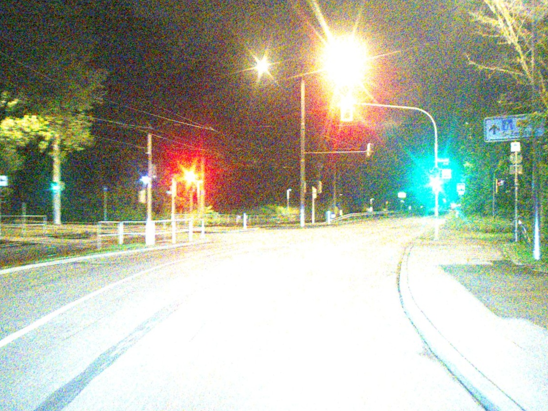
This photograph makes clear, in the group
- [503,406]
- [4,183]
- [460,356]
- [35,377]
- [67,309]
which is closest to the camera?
[503,406]

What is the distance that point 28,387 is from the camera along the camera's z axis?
6.58 metres

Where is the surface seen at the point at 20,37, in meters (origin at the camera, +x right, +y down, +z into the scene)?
(-14.79, -9.33, 45.22)

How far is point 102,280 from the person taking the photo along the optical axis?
636 inches

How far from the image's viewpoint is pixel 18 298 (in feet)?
42.3

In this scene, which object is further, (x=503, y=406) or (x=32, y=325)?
(x=32, y=325)

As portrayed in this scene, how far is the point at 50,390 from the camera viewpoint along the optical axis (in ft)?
21.3

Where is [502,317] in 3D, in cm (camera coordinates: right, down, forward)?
(297, 140, 1014)

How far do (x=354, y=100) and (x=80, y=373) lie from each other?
2917cm

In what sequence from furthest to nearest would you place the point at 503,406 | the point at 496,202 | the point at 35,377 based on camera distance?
the point at 496,202 → the point at 35,377 → the point at 503,406

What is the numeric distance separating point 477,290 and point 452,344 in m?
5.31

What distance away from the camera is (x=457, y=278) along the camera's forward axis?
1595 centimetres

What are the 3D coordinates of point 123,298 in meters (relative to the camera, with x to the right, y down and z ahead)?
(-2.50, 1.47, 12.90)

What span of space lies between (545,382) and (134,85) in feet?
218

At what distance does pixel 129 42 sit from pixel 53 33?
30.9 metres

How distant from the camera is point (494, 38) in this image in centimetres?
2433

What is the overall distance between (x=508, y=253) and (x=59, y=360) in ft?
56.4

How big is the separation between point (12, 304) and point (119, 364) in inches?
202

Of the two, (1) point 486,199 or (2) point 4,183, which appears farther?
(1) point 486,199

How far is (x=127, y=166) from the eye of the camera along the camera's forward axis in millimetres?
69843

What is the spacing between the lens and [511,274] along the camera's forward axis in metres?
16.7

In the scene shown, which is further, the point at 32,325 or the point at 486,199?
the point at 486,199

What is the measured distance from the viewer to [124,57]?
6919 centimetres
